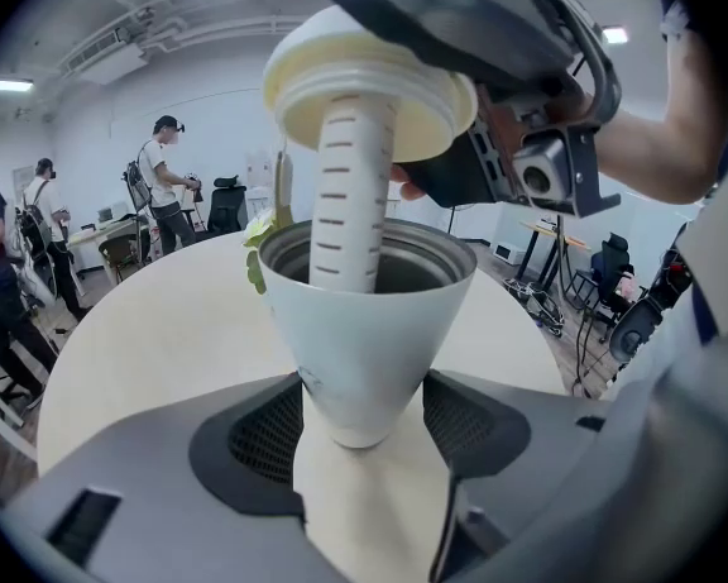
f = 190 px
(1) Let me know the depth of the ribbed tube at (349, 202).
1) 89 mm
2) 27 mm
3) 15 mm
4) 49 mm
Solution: 4) 49 mm
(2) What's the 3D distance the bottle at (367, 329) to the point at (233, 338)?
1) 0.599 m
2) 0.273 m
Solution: 2) 0.273 m
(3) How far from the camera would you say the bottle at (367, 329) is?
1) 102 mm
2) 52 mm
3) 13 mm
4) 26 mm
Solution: 2) 52 mm
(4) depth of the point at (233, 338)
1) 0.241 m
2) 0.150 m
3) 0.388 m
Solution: 1) 0.241 m
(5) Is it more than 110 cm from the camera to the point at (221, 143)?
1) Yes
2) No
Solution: 1) Yes
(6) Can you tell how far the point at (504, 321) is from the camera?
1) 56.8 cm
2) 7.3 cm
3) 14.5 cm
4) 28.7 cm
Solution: 4) 28.7 cm
